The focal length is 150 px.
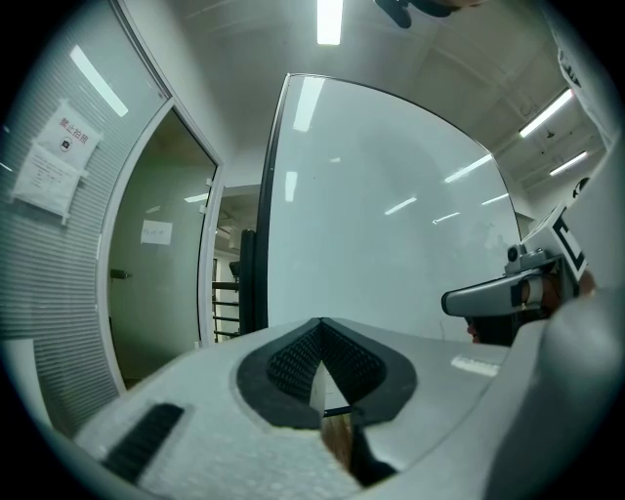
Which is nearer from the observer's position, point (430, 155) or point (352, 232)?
point (352, 232)

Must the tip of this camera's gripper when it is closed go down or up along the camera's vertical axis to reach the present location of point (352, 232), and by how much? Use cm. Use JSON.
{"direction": "up", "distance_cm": 8.0}

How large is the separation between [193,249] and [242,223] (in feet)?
5.291

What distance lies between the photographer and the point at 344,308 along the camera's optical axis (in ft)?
0.706

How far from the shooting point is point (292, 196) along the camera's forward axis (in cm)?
23.4

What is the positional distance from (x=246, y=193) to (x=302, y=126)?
1.643 meters

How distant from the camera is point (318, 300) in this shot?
21.2 centimetres

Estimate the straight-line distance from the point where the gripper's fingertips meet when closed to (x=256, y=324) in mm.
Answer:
132

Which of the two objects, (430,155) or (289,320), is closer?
(289,320)

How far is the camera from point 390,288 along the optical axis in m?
0.230

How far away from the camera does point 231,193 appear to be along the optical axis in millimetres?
1615

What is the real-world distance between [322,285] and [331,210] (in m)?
0.122

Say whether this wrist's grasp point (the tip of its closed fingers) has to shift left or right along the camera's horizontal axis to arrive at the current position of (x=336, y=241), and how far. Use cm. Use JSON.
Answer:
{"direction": "right", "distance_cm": 2.6}

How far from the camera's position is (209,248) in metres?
1.301

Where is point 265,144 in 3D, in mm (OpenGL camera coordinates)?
(-618, 1311, -1563)

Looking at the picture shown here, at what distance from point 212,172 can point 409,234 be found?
1.886 meters

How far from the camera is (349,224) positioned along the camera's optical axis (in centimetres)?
23.9

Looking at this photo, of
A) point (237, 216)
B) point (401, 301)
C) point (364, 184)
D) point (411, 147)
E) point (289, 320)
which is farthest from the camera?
point (237, 216)

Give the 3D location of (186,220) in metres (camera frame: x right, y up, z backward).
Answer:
(-1.182, 0.264, -1.091)

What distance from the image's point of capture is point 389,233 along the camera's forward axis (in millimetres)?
247

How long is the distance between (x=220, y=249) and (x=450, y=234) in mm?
3251

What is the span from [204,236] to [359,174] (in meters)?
1.573

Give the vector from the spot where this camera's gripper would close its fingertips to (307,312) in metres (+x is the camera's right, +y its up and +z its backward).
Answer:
(-0.019, -0.040, -0.097)

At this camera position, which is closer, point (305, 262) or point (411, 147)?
point (305, 262)

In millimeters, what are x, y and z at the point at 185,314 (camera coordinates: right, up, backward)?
(-1202, -614, -1039)

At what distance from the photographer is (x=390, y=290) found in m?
0.230

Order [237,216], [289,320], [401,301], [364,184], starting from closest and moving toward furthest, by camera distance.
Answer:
[289,320] < [401,301] < [364,184] < [237,216]
